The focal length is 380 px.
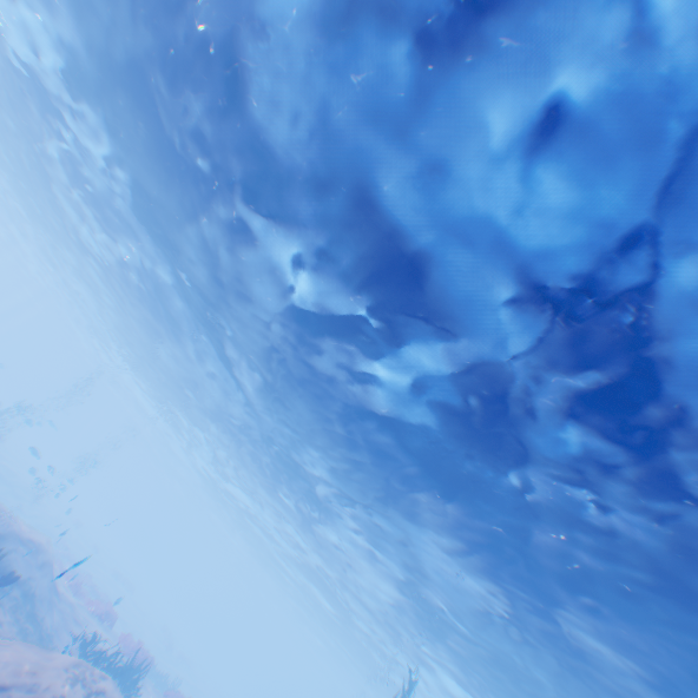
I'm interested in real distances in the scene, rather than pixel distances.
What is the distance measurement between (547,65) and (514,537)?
1201cm

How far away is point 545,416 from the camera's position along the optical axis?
869 centimetres

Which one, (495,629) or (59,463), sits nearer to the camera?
(495,629)

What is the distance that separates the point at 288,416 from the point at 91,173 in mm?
15975

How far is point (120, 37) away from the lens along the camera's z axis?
1155 cm

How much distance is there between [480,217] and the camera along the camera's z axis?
7.23 metres

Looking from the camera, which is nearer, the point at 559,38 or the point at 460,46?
the point at 559,38

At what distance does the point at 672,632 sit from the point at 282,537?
31042 millimetres

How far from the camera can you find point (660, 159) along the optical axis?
205 inches

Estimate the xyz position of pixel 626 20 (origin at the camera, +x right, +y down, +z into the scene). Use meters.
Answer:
(3.46, -4.10, 4.73)

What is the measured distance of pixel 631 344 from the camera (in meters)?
6.69

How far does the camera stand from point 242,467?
31.1 m

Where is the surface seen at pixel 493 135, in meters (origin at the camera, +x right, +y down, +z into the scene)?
(2.42, -3.60, 6.35)

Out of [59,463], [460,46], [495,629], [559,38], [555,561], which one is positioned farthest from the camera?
[59,463]

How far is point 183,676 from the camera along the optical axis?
35.9 metres

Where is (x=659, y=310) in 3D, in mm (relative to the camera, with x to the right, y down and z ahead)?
(4995, -619, 6145)

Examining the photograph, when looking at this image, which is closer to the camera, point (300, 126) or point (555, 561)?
point (300, 126)

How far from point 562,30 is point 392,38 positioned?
9.23 feet

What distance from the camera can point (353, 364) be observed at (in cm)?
1266

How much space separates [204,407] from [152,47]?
2304 centimetres

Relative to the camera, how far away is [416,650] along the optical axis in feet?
83.5

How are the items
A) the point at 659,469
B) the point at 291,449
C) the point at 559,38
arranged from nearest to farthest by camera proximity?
the point at 559,38 < the point at 659,469 < the point at 291,449

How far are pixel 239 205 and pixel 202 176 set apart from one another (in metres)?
1.95
